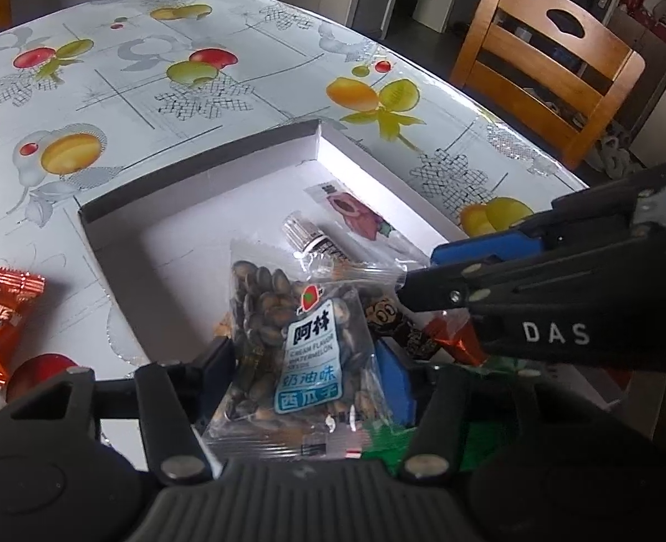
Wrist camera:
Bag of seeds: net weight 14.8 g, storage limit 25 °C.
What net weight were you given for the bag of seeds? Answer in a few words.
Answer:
14.8 g
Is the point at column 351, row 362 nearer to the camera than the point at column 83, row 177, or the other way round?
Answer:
the point at column 351, row 362
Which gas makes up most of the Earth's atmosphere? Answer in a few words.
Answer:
Nitrogen
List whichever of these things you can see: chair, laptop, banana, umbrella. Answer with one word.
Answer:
Chair
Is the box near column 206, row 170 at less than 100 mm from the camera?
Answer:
no
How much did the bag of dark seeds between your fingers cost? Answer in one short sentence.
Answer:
I can't tell its price from the photo.
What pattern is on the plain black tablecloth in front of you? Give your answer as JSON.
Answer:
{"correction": "The tablecloth is not plain black; it is whitish.", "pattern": "colourful fruit"}
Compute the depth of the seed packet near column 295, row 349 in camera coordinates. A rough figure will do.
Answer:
154 mm
